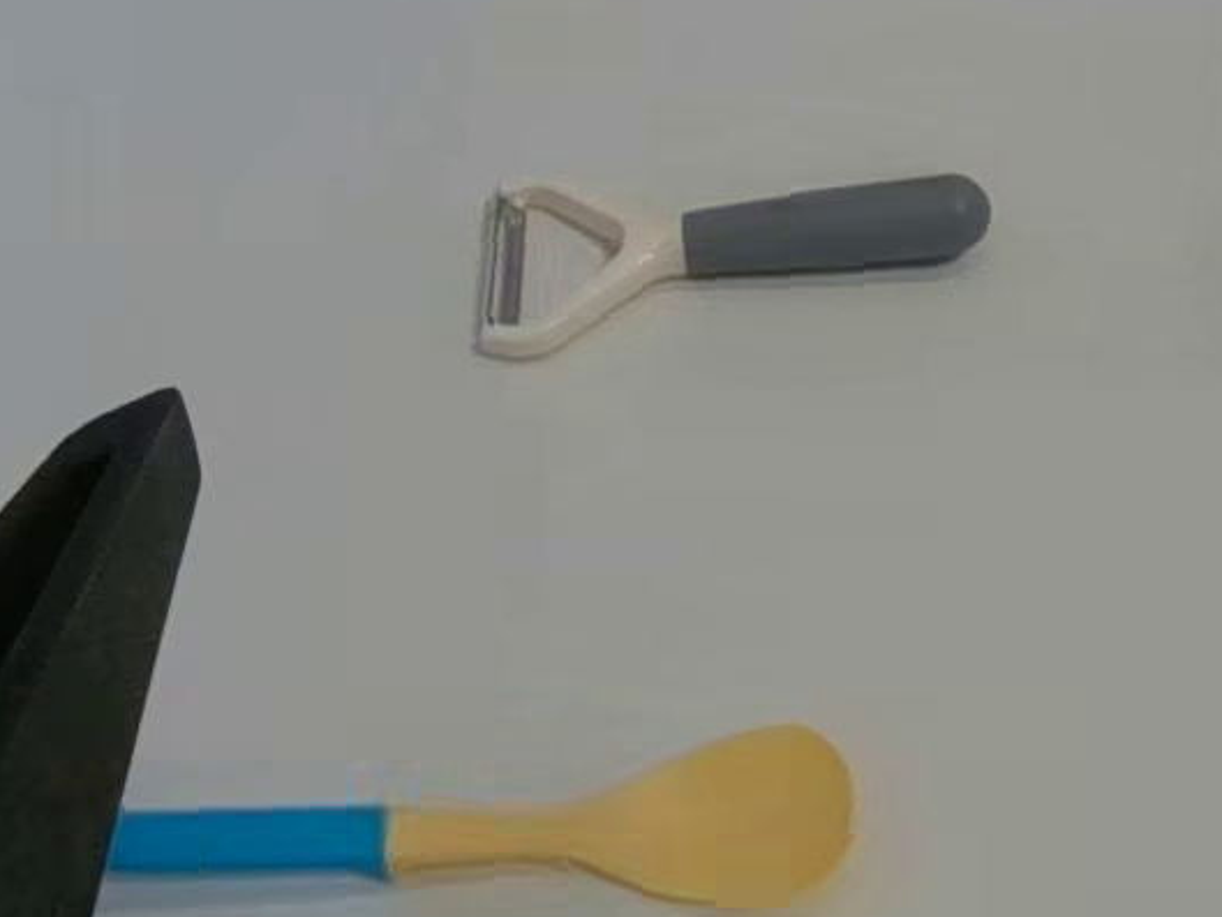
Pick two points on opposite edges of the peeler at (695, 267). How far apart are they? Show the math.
Real size ~ 13.2 cm
Edges: (484, 272), (944, 262)
Size in pixels = sqrt((944 - 484)**2 + (272 - 262)**2) = 460 px
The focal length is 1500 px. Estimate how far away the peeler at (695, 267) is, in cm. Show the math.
Distance from the camera = focal length * real size / size in pixels = 1500 * 13.2 / 460 = 43.0 cm
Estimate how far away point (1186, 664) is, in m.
0.344
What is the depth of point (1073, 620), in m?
0.353
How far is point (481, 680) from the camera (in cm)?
35.9
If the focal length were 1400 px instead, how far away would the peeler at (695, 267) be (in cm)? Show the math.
Distance from the camera = focal length * real size / size in pixels = 1400 * 13.2 / 460 = 40.2 cm
